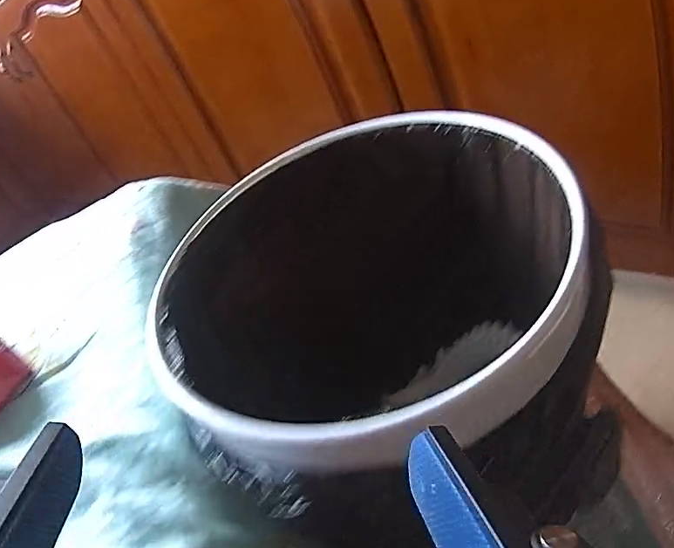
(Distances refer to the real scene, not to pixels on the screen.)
Operator: What's the distance between pixel (529, 438) and pixel (289, 297)? A rough figure will do. Reply in plain English.
Robot: The direct distance between pixel (529, 438) and pixel (289, 297) works out to 17 cm.
Operator: how far between pixel (669, 297) and pixel (354, 92)
A rough figure will do. Reply in plain English.
Robot: In the real scene, pixel (669, 297) and pixel (354, 92) are separated by 54 cm, point to point.
Operator: Please determine whether pixel (289, 297) is closer to the camera than pixel (125, 130). Write 1 for yes and 0 for no.
Robot: 1
Operator: Where along the depth axis is pixel (354, 92), counting from the camera? A rough figure will do. Reply in plain English.
Robot: Measured from the camera, pixel (354, 92) is 70 cm away.
Operator: Pixel (669, 297) vs pixel (273, 168): is the first one nearer the camera? Write 1 for yes and 0 for no.
Robot: 0
Operator: how far away is pixel (556, 298) from the camera in this shot
A rough figure will do. Reply in plain English.
Robot: The camera depth at pixel (556, 298) is 16 cm.
Operator: Distance of pixel (529, 438) from the lens? A rough figure will do. Reply in plain English.
Robot: Pixel (529, 438) has a depth from the camera of 17 cm.
